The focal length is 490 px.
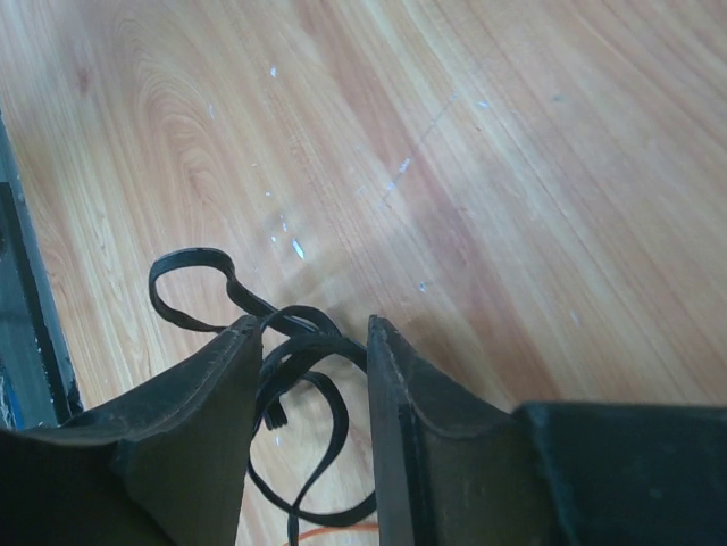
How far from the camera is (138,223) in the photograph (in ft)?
0.82

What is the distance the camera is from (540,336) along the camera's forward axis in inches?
5.40

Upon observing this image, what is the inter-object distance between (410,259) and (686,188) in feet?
0.24

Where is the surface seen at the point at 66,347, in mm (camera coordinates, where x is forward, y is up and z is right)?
(310, -50, -199)

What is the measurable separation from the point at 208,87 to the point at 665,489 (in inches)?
8.76

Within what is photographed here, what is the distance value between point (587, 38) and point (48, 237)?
0.33 metres

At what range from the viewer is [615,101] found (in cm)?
12.4

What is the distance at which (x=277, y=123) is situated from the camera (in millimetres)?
189

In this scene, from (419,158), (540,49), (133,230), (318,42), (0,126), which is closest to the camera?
(540,49)

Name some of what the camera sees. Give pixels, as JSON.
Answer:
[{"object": "black flat cable", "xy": [290, 341]}]

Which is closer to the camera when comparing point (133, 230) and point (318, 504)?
point (318, 504)

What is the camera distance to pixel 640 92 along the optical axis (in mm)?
121

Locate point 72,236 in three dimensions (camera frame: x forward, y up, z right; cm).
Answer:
(29.4, 2.3, -18.4)

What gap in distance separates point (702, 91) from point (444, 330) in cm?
8.7

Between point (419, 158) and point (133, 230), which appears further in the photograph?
point (133, 230)

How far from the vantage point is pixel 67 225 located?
29.7cm

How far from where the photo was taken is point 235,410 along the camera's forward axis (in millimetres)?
110

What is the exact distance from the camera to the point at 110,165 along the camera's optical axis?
0.863ft
